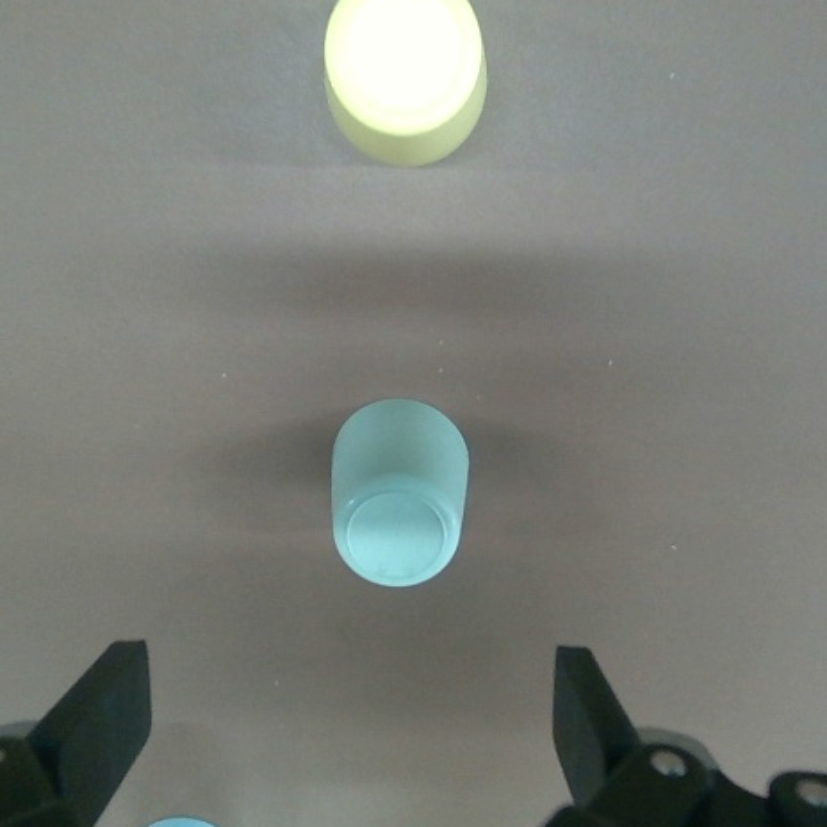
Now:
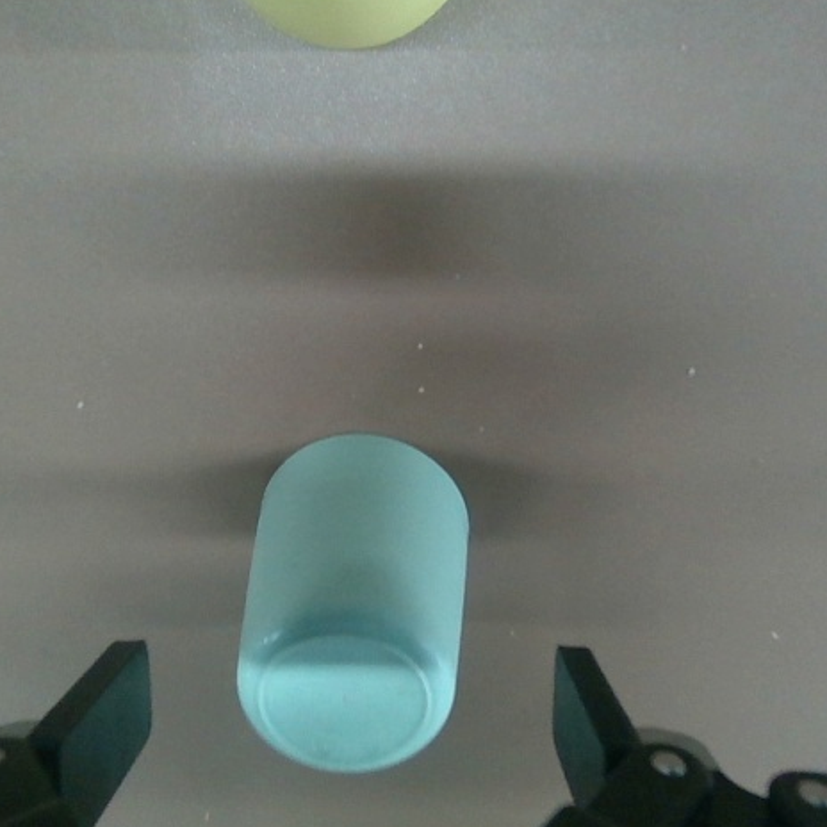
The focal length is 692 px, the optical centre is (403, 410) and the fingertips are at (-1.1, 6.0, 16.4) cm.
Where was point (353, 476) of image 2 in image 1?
[398, 421]
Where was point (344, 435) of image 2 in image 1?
[392, 399]
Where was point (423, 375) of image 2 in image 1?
[448, 368]
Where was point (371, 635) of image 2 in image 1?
[412, 492]
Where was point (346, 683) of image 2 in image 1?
[396, 528]
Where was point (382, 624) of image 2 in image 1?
[418, 487]
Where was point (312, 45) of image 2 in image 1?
[384, 164]
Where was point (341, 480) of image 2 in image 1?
[390, 423]
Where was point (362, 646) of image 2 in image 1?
[406, 500]
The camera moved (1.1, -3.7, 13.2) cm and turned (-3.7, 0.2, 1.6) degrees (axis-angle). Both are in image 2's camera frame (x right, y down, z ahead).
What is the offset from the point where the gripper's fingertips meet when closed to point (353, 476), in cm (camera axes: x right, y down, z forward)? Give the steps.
Same point in image 1: (398, 421)
Lens distortion: small
Without the rotation = (398, 421) rotated by (3.7, -0.2, -1.6) degrees = (395, 376)
Parallax in y = 376 - 476 = -100 px
Pixels from centre = 376 - 410 = -34 px
Depth = (focal length × move down - pixels from centre × move ahead) / parallax = (692 × (-3.7) - (-34) × 13.2) / (-100) = (-2560.4 - (-448.8)) / (-100) = -2111.6 / (-100) = 21.1 cm
Right of the camera = (x - centre x) × depth / focal length = (353 - 403) × 21.1 / 692 = -1.5 cm
Down from the camera = (y - centre y) × depth / focal length = (476 - 410) × 21.1 / 692 = 2.0 cm
Offset = (right, down, depth) - fingertips = (-1.5, 2.0, 21.1) - (-1.1, 6.0, 16.4) = (-0.4, -4.0, 4.7) cm
If I closed now, would that point be between the fingertips? no
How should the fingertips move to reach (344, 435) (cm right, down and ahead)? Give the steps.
Same point in image 1: (392, 399)
Lens distortion: small
Without the rotation = (392, 399) rotated by (3.7, -0.2, -1.6) degrees = (389, 355)
Parallax in y = 355 - 435 = -80 px
Pixels from centre = 355 - 410 = -55 px
Depth = (focal length × move down - pixels from centre × move ahead) / parallax = (692 × (-3.7) - (-55) × 13.2) / (-80) = (-2560.4 - (-726)) / (-80) = -1834.4 / (-80) = 22.9 cm
Right of the camera = (x - centre x) × depth / focal length = (344 - 403) × 22.9 / 692 = -2.0 cm
Down from the camera = (y - centre y) × depth / focal length = (435 - 410) × 22.9 / 692 = 0.8 cm
Offset = (right, down, depth) - fingertips = (-2.0, 0.8, 22.9) - (-1.1, 6.0, 16.4) = (-0.9, -5.2, 6.5) cm
If I closed now, would that point be between the fingertips? no
